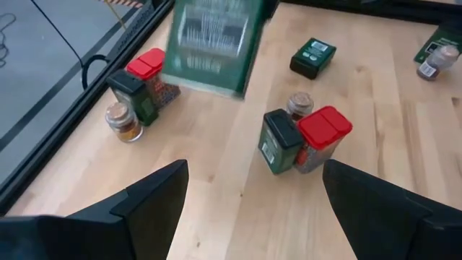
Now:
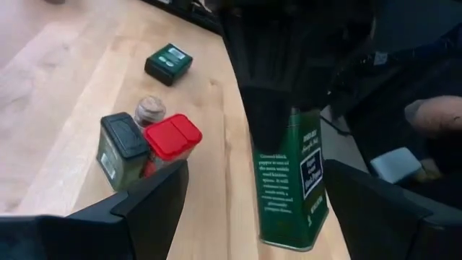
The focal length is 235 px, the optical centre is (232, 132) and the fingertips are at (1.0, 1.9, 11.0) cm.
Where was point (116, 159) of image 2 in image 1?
[276, 148]
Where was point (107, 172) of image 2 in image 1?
[267, 158]
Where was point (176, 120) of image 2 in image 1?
[325, 112]
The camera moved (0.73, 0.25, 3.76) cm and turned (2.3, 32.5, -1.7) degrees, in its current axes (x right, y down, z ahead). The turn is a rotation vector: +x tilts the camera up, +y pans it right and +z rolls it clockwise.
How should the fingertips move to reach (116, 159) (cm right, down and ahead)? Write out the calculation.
Match in image 1: (276, 148)
Lens distortion: small
With the camera's turn undone = (276, 148) rotated by (-2.3, -32.5, 1.7) degrees = (137, 158)
Shift in x = 137 - 116 = 21 px
Pixels from centre = 137 - 232 = -95 px
Depth = (focal length * move right - pixels from centre * move ahead) / shift = (235 * 0.73 - (-95) * 3.76) / 21 = (171.55 - (-357.2)) / 21 = 528.75 / 21 = 25.2 cm
Right of the camera ≈ -12.6 cm
Down from the camera ≈ 2.9 cm
Offset = (right, down, depth) - fingertips = (-12.6, 2.9, 25.2) - (1.0, 1.9, 11.0) = (-13.6, 1.0, 14.2) cm
Between the fingers? no
